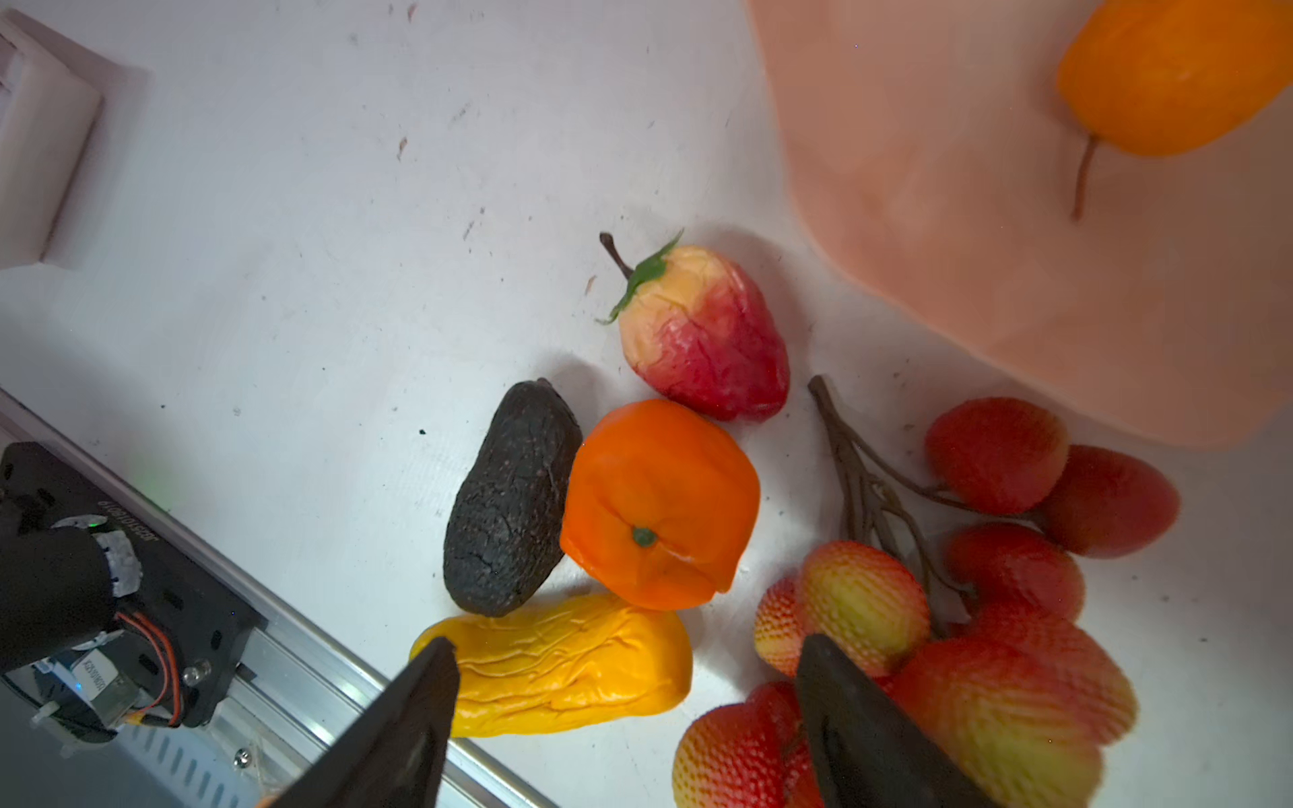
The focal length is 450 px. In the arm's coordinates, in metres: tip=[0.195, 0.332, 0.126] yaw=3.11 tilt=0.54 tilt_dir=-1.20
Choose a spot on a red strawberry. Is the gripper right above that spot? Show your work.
Red strawberry: at (999, 442)
Where the gripper would land: (651, 579)
Error right in the image: about 0.108 m
Error up in the image: about 0.039 m
Image right, in the arm's axes = (cos(yaw), sin(yaw)) = (cos(3.11), sin(3.11)) = (-1.000, 0.032)
Image up, in the arm's axes = (-sin(yaw), cos(yaw)) = (-0.032, -1.000)
Move = error right * image right + error up * image up = 0.108 * (-1.000, 0.032) + 0.039 * (-0.032, -1.000) = (-0.109, -0.036) m
Target = tip + move = (0.195, 0.332) + (-0.109, -0.036) = (0.086, 0.296) m
Length of the move = sqrt((-0.109)^2 + (-0.036)^2) = 0.115 m
Lined up (within 0.02 m)? 0.115 >= 0.02, so no
